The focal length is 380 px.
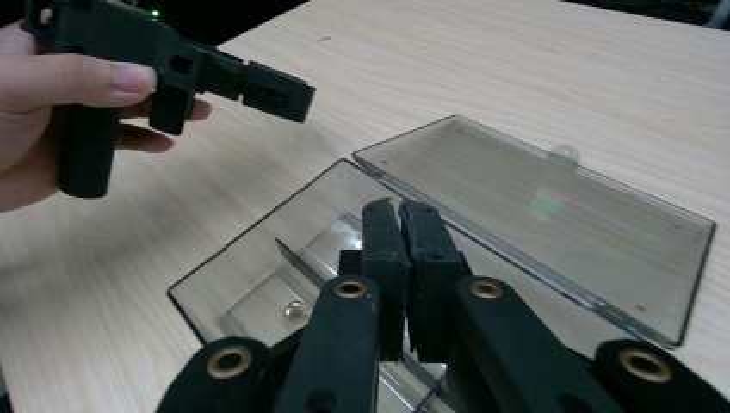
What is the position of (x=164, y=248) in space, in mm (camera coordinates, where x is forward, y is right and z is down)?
(260, -140, 30)

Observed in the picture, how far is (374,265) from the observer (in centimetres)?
7.8

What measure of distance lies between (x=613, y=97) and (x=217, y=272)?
33.1 centimetres

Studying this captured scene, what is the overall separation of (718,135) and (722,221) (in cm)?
8.6

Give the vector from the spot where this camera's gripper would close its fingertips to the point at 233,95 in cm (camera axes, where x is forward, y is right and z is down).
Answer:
(8.9, -8.0, -6.6)

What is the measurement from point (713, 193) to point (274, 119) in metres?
0.332

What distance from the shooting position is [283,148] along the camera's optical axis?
0.316 metres

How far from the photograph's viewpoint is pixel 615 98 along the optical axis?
0.308 m

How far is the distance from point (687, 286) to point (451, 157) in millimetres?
159

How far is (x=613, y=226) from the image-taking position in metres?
0.229

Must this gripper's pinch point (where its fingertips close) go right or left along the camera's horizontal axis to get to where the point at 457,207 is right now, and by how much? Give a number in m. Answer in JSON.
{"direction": "right", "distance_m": 0.054}

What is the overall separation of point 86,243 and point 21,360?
0.083 m

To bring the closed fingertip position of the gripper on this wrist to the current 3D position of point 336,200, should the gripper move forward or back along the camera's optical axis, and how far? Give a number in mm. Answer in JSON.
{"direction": "forward", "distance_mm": 134}

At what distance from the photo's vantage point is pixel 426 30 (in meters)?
0.428

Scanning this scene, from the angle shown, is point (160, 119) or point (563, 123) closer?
point (160, 119)

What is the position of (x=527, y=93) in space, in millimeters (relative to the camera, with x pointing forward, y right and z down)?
(327, 143, -99)

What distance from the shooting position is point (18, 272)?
0.858ft

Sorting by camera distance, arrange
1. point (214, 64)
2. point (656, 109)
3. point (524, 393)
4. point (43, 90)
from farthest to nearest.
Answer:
point (656, 109), point (214, 64), point (43, 90), point (524, 393)

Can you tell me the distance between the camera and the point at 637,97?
12.04 inches

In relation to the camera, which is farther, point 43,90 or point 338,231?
point 338,231

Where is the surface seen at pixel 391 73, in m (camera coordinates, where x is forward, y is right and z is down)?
(0.375, 0.027, -0.133)

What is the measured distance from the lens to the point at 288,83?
213 mm

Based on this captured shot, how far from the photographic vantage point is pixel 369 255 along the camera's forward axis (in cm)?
7.9

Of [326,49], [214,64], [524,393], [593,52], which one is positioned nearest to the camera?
[524,393]

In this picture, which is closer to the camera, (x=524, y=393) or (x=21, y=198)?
(x=524, y=393)

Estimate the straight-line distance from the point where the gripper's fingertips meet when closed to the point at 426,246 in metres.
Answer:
0.032

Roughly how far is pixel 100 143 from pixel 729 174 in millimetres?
386
